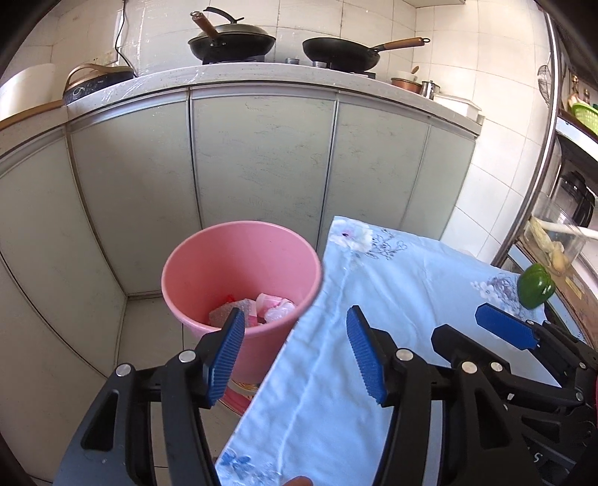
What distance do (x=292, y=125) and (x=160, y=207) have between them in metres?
0.439

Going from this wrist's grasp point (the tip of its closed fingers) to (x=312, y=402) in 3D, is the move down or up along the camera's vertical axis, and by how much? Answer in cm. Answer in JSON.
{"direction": "down", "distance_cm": 10.4}

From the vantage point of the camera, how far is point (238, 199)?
2.132 ft

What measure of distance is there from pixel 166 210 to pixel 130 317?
473mm

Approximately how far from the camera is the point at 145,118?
410 millimetres

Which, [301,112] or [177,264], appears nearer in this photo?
[177,264]

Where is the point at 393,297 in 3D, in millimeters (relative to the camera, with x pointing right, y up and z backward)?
(135, -61, -299)

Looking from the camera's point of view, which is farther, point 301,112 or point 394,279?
point 301,112

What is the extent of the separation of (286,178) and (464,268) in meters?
0.523

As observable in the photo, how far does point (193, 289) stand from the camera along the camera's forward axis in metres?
0.359

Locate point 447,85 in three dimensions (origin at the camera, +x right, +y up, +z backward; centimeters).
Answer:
(78.7, 88.1, -76.4)

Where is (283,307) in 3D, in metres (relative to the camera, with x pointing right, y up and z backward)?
(-0.024, -0.092, -0.388)

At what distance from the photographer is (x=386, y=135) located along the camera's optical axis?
64.3 cm

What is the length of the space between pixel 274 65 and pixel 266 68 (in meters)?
0.020

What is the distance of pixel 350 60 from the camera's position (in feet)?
2.008

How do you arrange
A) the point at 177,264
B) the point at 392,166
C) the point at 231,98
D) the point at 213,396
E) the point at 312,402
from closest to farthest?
the point at 213,396, the point at 312,402, the point at 177,264, the point at 231,98, the point at 392,166

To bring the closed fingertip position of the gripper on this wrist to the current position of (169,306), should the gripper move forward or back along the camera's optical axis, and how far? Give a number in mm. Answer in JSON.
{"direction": "forward", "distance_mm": 110}

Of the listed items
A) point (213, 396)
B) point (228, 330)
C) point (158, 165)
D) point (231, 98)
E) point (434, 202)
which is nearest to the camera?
point (213, 396)

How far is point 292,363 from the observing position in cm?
21.1

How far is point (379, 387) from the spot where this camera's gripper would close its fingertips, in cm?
7.1

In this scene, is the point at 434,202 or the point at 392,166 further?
the point at 434,202

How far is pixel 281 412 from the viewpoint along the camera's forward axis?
0.172 meters

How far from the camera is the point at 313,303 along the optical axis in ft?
0.898

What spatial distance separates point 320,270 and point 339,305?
0.180 feet

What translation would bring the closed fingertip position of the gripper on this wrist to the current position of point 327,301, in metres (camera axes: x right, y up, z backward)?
(0.037, -0.024, -0.148)

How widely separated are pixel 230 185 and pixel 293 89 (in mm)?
322

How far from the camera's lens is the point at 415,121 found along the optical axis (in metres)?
0.627
